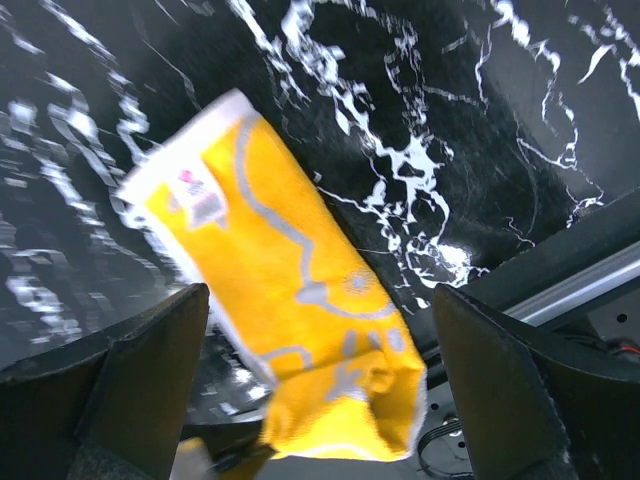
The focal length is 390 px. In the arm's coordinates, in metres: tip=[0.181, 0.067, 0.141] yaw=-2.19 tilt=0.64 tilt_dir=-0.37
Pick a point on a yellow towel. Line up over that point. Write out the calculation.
Yellow towel: at (232, 205)
Where the gripper would land: (356, 225)
Offset right in the picture ≈ -0.086 m
Offset up in the picture ≈ 0.015 m
Picture right, in the arm's axes = (cos(yaw), sin(yaw)) = (cos(-2.19), sin(-2.19)) = (-0.580, -0.814)
Picture up, in the arm's axes = (-sin(yaw), cos(yaw)) = (0.814, -0.580)
Move = offset right * picture right + offset up * picture up = -0.086 * (-0.580, -0.814) + 0.015 * (0.814, -0.580) = (0.062, 0.061) m
New position = tip + move = (0.181, 0.067) + (0.062, 0.061) = (0.243, 0.128) m
Distance to move = sqrt(0.062^2 + 0.061^2) = 0.087 m
Lined up to begin with (within 0.02 m)? 0.087 >= 0.02, so no
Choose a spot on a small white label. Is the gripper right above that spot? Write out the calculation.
Small white label: at (194, 187)
Where the gripper would land: (356, 225)
Offset right in the picture ≈ -0.114 m
Offset up in the picture ≈ 0.027 m
Picture right, in the arm's axes = (cos(yaw), sin(yaw)) = (cos(-2.19), sin(-2.19)) = (-0.580, -0.814)
Picture up, in the arm's axes = (-sin(yaw), cos(yaw)) = (0.814, -0.580)
Move = offset right * picture right + offset up * picture up = -0.114 * (-0.580, -0.814) + 0.027 * (0.814, -0.580) = (0.088, 0.077) m
New position = tip + move = (0.181, 0.067) + (0.088, 0.077) = (0.269, 0.144) m
Distance to move = sqrt(0.088^2 + 0.077^2) = 0.117 m
Lined up (within 0.02 m)? 0.117 >= 0.02, so no
